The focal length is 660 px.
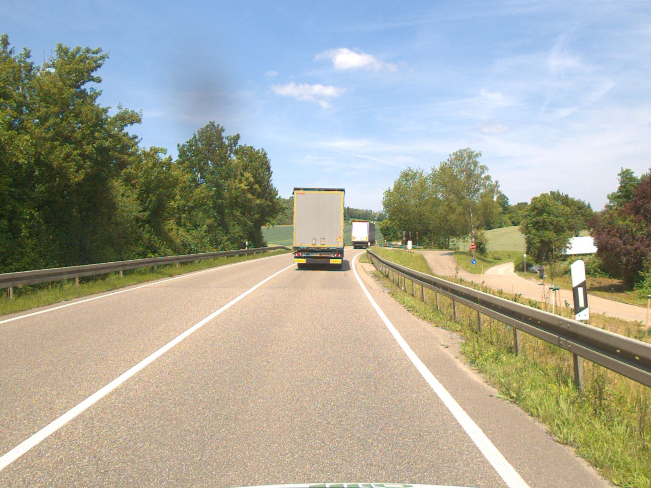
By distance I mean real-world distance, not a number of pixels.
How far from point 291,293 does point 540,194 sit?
61.8m

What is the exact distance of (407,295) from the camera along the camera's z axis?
17.8 m

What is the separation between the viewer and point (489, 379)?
7332 mm

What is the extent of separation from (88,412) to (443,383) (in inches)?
143

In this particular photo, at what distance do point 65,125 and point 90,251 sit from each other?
5.90m

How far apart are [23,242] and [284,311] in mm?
11188

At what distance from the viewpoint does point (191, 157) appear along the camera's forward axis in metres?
56.5

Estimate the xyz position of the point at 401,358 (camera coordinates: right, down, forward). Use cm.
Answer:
(101, 145, 870)

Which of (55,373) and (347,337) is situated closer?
(55,373)

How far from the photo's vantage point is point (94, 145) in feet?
76.1

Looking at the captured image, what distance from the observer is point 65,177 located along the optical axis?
2477 cm

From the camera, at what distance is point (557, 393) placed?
6.10 meters

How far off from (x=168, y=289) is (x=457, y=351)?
1279 centimetres

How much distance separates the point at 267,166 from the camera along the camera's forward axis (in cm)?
6858

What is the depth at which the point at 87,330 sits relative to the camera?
10.9 m

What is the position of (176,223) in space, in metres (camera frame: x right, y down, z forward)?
(-11.04, -1.44, 48.80)

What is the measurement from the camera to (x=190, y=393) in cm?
654

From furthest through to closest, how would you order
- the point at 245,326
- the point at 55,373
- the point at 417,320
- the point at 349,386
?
the point at 417,320, the point at 245,326, the point at 55,373, the point at 349,386

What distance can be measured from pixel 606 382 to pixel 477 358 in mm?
2262

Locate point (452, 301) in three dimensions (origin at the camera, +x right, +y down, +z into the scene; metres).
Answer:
(2.38, 1.03, 12.27)

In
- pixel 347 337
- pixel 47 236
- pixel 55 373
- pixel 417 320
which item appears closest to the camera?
pixel 55 373

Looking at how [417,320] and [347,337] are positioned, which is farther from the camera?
[417,320]
